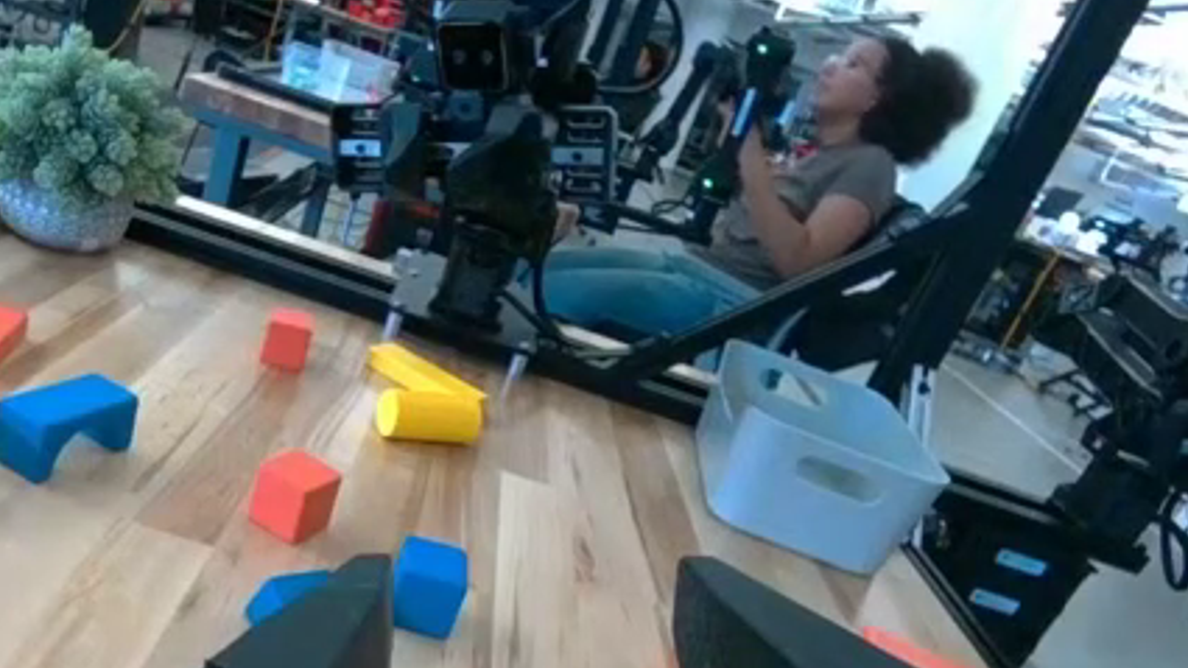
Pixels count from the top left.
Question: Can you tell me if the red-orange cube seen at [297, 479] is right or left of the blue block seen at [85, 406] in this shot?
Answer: right

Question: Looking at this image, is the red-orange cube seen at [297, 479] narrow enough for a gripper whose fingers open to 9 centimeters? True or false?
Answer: True.

